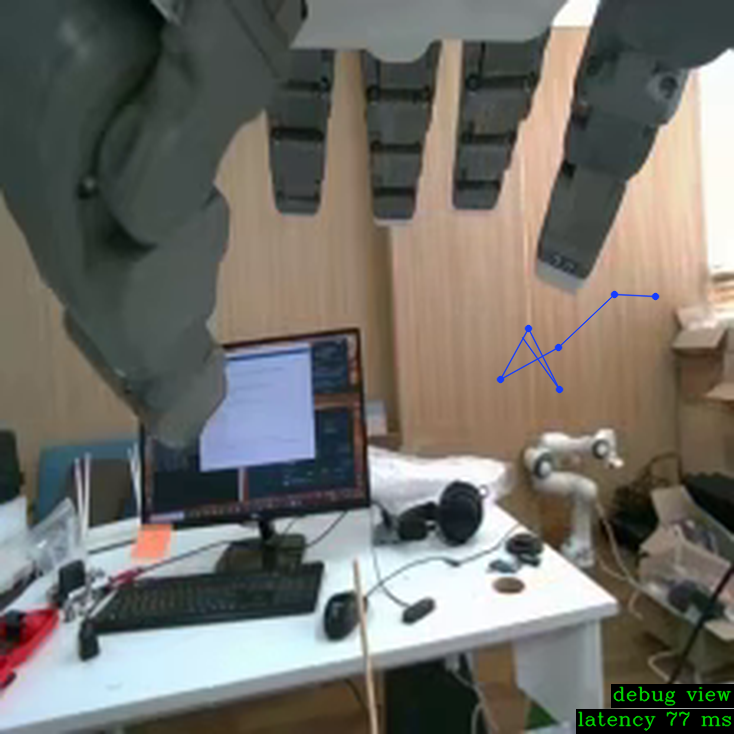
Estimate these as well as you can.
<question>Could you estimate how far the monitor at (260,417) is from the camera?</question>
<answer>Roughly 104.7 cm.</answer>
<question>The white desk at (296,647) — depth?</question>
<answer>Maybe 72.6 cm.</answer>
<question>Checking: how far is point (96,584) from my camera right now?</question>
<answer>Its depth is about 99.3 cm.</answer>
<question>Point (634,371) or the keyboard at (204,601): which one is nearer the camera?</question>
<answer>It's the keyboard at (204,601).</answer>
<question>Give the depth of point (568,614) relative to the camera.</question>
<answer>That's 74.1 cm.</answer>
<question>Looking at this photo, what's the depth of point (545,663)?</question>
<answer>77.6 cm from the camera.</answer>
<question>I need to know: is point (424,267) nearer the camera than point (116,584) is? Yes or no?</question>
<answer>No</answer>
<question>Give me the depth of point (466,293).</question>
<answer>Estimated at 260.8 cm.</answer>
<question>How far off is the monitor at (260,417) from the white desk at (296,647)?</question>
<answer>My estimate is 43.1 cm.</answer>
